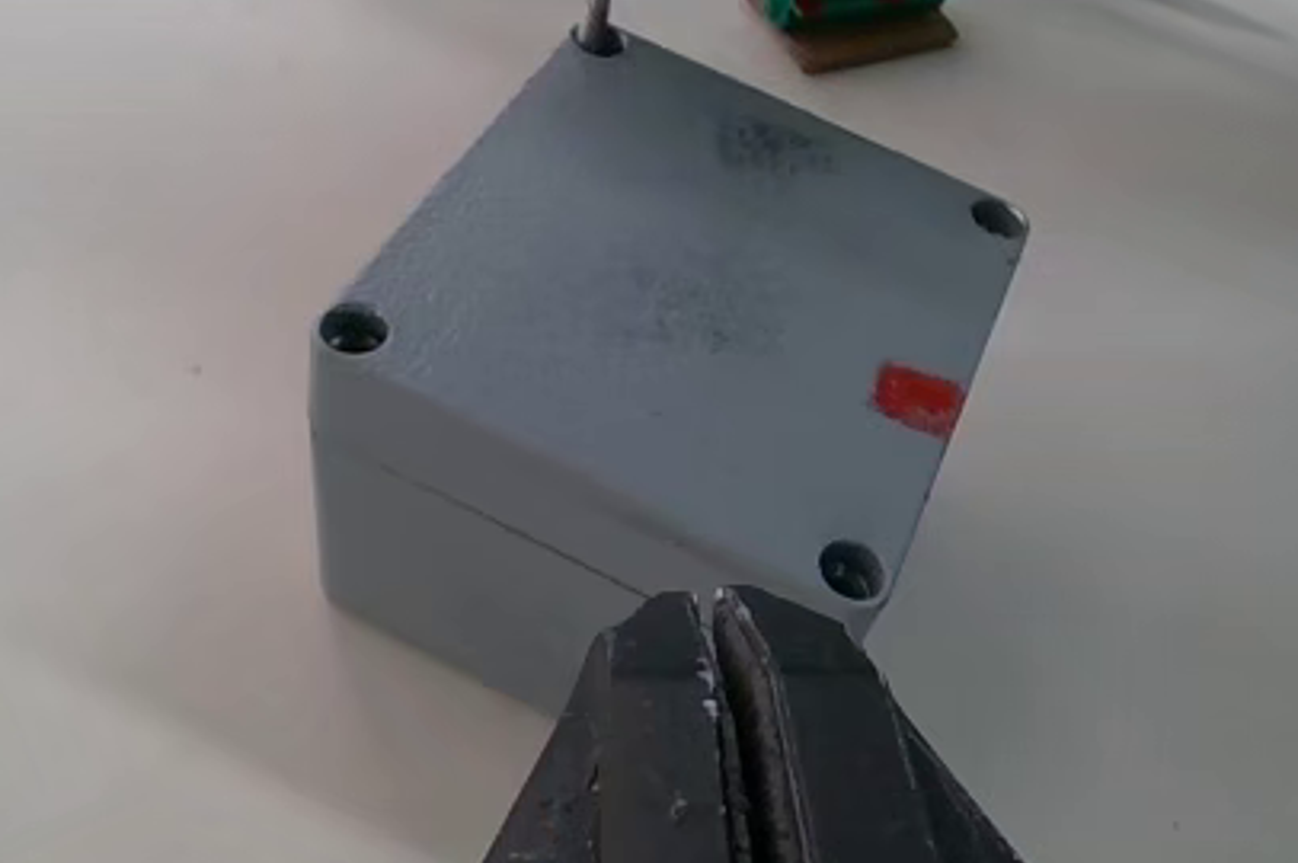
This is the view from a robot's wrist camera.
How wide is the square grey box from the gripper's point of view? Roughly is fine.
That'd be about 6 centimetres.

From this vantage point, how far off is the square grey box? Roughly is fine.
Close to 14 centimetres.

